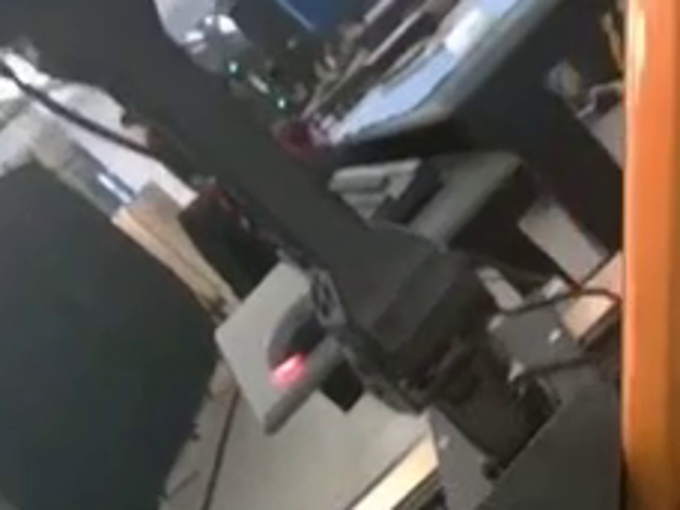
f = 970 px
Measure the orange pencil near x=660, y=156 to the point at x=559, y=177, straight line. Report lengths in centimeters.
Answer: 92.5 centimeters or so.
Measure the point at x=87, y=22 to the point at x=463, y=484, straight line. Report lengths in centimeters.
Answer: 33.9 centimeters or so.
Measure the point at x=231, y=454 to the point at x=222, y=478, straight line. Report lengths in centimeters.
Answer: 17.8 centimeters or so.
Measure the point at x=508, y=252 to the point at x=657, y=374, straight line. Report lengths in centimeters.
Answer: 90.5 centimeters or so.
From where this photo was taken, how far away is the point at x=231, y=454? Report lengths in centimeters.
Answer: I'd say 448.5 centimeters.
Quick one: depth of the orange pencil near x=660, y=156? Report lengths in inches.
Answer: Maybe 3.0 inches.
